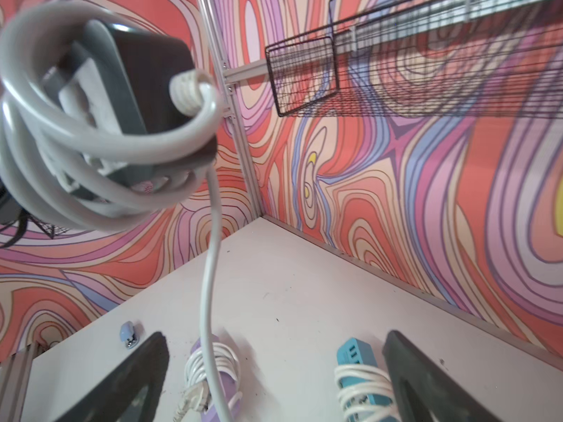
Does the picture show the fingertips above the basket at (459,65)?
No.

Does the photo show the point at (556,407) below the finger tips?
Yes.

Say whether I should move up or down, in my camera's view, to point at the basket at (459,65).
Head up to aim at the basket at (459,65).

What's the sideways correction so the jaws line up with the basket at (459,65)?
My estimate is 0.258 m right.

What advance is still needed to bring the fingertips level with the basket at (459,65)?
About 0.321 m along the axis.

